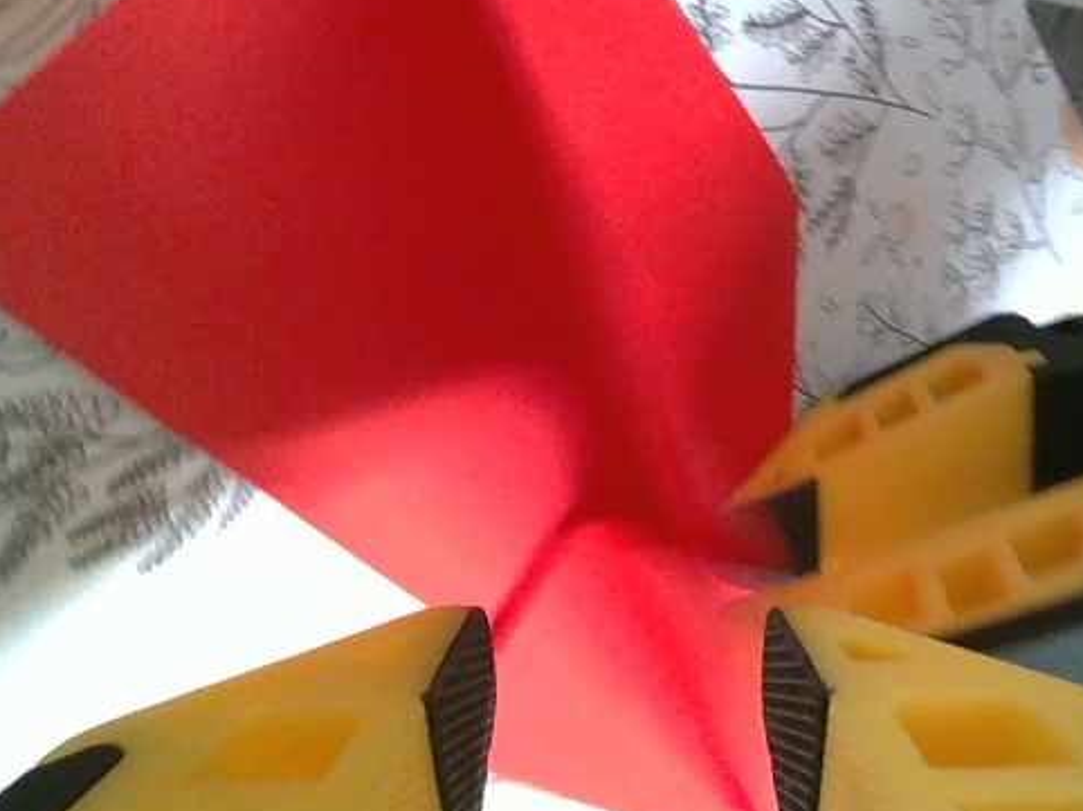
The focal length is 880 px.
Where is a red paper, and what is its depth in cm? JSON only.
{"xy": [396, 194], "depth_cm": 11.5}
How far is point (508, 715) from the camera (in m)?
0.141
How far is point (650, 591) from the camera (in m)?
0.147
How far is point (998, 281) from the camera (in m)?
0.223
